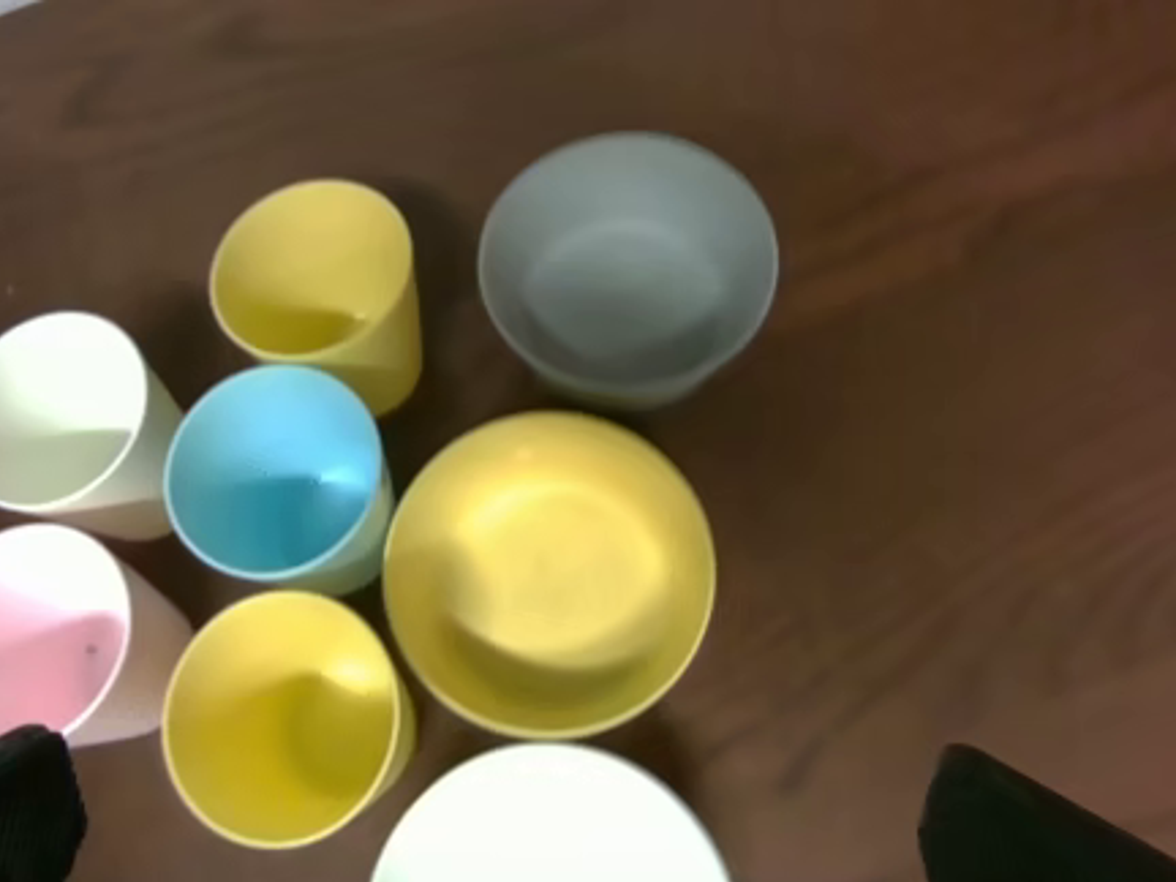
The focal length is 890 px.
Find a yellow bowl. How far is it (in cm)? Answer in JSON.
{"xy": [553, 540], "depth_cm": 36.6}
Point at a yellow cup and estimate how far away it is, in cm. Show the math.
Pixel: (311, 268)
Endpoints: (226, 231), (417, 322)
Size in the image = √((417 − 226)² + (322 − 231)²) = 212 px
Physical size ≈ 8.1 cm
Depth = focal length × physical size ÷ size in the image = 890 × 8.1 ÷ 212 = 34.0 cm
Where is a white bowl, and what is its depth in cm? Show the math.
Pixel: (553, 880)
Endpoints: (379, 861), (720, 861)
Size in the image = 720 − 379 = 341 px
Physical size ≈ 11.3 cm
Depth = focal length × physical size ÷ size in the image = 890 × 11.3 ÷ 341 = 29.5 cm
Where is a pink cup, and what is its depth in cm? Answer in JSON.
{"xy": [55, 638], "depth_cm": 35.0}
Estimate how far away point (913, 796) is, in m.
0.32
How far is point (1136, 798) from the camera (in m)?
0.32
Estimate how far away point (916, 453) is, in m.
0.36
